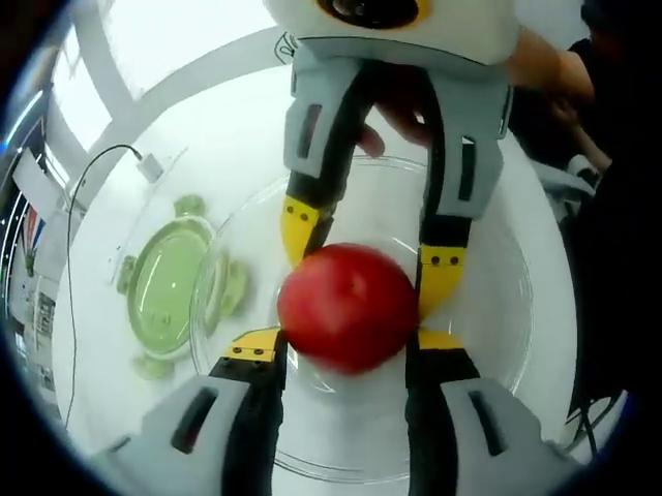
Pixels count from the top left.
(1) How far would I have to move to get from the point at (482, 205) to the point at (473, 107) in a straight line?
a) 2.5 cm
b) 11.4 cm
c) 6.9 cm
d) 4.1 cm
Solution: d
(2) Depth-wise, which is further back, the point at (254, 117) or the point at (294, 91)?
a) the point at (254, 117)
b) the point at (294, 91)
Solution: a
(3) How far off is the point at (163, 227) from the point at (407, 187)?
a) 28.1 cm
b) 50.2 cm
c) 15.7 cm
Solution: a
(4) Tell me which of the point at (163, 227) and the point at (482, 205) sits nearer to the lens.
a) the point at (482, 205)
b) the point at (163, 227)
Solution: a
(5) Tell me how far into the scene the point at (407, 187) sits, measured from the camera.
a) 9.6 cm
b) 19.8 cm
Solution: b
